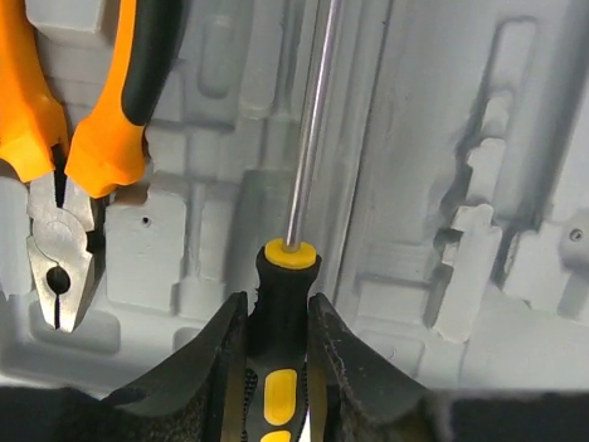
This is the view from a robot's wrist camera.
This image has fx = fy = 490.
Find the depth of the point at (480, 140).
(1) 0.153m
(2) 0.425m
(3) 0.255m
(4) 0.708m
1
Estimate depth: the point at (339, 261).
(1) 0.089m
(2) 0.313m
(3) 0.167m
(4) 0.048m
3
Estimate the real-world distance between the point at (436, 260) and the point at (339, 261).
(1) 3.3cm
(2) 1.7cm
1
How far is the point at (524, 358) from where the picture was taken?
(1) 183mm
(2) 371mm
1
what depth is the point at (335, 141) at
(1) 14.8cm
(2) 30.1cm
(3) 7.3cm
1
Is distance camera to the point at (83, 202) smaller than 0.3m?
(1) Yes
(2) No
1
